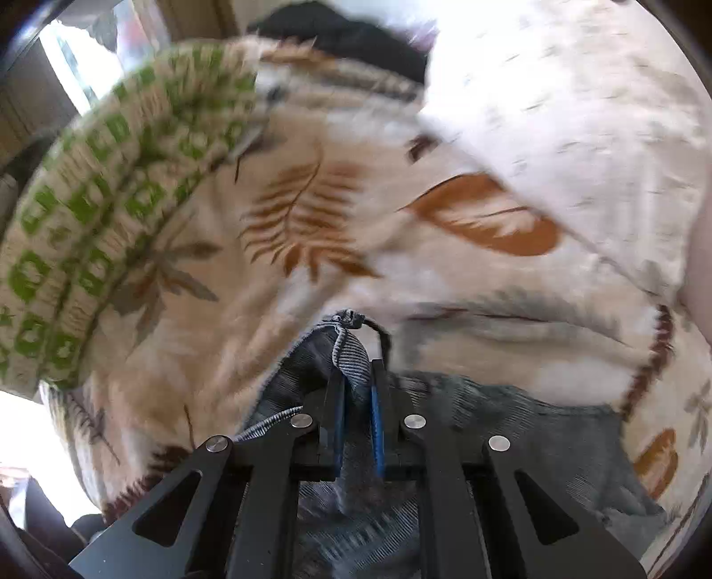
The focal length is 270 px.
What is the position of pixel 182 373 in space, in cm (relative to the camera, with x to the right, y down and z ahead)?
(-13.1, 5.7, 17.5)

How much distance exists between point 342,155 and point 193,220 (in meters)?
0.166

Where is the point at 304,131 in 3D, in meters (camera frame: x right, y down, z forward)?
(-0.058, -0.196, 0.277)

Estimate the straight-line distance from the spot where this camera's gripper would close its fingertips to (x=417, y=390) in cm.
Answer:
4.2

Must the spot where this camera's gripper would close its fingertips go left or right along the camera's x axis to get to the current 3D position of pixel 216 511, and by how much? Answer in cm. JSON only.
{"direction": "left", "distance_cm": 3.3}

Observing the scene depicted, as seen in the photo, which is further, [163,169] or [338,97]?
[338,97]

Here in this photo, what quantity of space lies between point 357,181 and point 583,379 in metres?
0.267

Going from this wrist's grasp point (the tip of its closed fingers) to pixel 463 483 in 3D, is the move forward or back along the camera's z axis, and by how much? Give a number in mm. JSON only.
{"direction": "back", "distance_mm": 80}

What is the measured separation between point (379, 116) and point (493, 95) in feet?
0.452

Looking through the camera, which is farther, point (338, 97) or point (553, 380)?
point (338, 97)

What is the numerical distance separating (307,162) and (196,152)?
129 mm

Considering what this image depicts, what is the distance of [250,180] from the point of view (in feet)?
0.827

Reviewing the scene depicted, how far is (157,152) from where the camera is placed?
204 mm

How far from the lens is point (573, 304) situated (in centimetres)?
18.0

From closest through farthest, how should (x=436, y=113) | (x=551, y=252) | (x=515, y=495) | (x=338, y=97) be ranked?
(x=515, y=495) → (x=551, y=252) → (x=436, y=113) → (x=338, y=97)

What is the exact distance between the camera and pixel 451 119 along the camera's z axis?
0.223 m

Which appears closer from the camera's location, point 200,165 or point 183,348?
point 183,348

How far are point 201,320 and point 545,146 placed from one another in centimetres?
32.9

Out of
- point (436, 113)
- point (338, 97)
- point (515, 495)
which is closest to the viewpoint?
point (515, 495)

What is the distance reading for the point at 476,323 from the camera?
18.2 centimetres

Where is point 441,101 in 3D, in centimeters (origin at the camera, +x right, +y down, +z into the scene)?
(9.1, -20.4, 22.1)

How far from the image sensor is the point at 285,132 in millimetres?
281

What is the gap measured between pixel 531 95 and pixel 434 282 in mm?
203

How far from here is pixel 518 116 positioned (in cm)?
17.4

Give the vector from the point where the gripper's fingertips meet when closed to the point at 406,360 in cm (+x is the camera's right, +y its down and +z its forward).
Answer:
(3.5, 0.6, 5.1)

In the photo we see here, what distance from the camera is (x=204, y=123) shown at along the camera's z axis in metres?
0.228

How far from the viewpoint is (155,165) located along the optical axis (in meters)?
0.207
